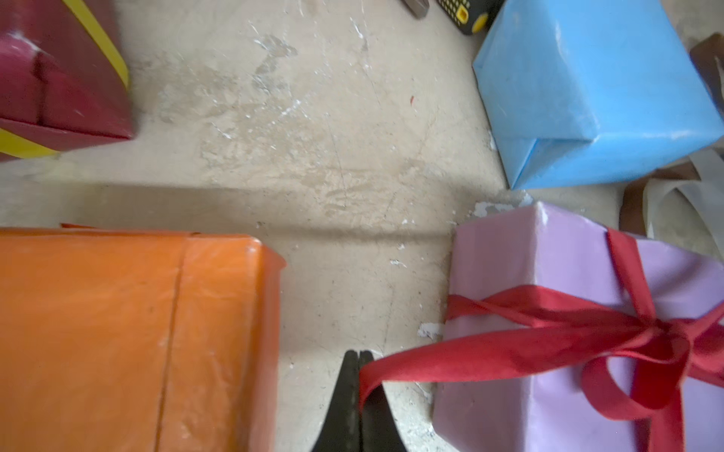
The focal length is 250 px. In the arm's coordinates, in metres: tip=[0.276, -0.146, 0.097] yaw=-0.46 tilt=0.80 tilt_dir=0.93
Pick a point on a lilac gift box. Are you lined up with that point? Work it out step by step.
Lilac gift box: at (539, 245)
Going straight down, the gripper lands at: (337, 342)
Offset right in the image ≈ 0.095 m
Offset up in the image ≈ 0.049 m
Image right, in the arm's axes = (cos(yaw), sin(yaw)) = (cos(-0.46), sin(-0.46)) = (0.896, -0.444)
Image up, in the arm's axes = (-sin(yaw), cos(yaw)) = (0.444, 0.896)
Move = offset right * image right + offset up * image up = 0.095 * (0.896, -0.444) + 0.049 * (0.444, 0.896) = (0.107, 0.002) m
New position = tip + move = (0.276, -0.146) + (0.107, 0.002) = (0.383, -0.144) m
Distance to move = sqrt(0.107^2 + 0.002^2) = 0.107 m
Lined up (within 0.02 m)? 0.107 >= 0.02, so no
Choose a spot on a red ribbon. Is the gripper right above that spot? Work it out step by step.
Red ribbon: at (577, 332)
Going straight down, the gripper lands at: (337, 342)
Offset right in the image ≈ 0.097 m
Offset up in the image ≈ 0.011 m
Image right, in the arm's axes = (cos(yaw), sin(yaw)) = (cos(-0.46), sin(-0.46)) = (0.896, -0.444)
Image up, in the arm's axes = (-sin(yaw), cos(yaw)) = (0.444, 0.896)
Move = offset right * image right + offset up * image up = 0.097 * (0.896, -0.444) + 0.011 * (0.444, 0.896) = (0.092, -0.033) m
New position = tip + move = (0.276, -0.146) + (0.092, -0.033) = (0.368, -0.179) m
Distance to move = sqrt(0.092^2 + (-0.033)^2) = 0.098 m
Lined up (within 0.02 m)? 0.098 >= 0.02, so no
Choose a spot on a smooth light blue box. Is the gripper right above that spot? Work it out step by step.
Smooth light blue box: at (597, 99)
Going straight down, the gripper lands at: (337, 342)
Offset right in the image ≈ 0.160 m
Offset up in the image ≈ 0.144 m
Image right, in the arm's axes = (cos(yaw), sin(yaw)) = (cos(-0.46), sin(-0.46)) = (0.896, -0.444)
Image up, in the arm's axes = (-sin(yaw), cos(yaw)) = (0.444, 0.896)
Move = offset right * image right + offset up * image up = 0.160 * (0.896, -0.444) + 0.144 * (0.444, 0.896) = (0.207, 0.058) m
New position = tip + move = (0.276, -0.146) + (0.207, 0.058) = (0.483, -0.088) m
Distance to move = sqrt(0.207^2 + 0.058^2) = 0.215 m
Lined up (within 0.02 m)? 0.215 >= 0.02, so no
